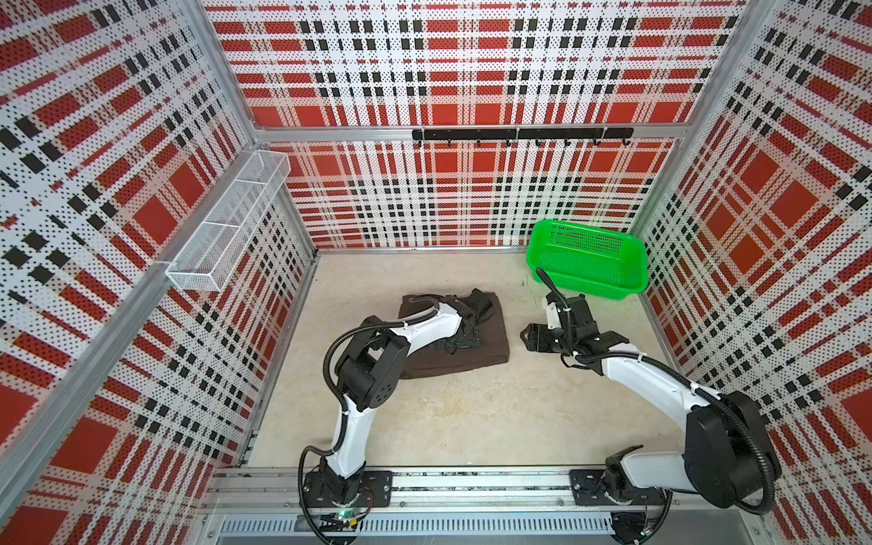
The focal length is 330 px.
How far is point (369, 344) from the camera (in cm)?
57.2
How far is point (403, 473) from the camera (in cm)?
77.8
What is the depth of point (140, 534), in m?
0.592
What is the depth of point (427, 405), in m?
0.875
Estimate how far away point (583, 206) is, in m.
1.161
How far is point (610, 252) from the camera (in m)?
1.193
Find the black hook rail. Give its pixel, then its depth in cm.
(478, 134), 90.8 cm
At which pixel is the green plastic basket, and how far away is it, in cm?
(602, 261), 119.5 cm
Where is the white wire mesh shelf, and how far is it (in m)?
(207, 260), 0.702 m
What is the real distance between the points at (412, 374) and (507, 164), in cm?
68.8
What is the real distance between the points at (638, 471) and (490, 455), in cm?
32.3
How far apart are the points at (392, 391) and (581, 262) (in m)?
0.880
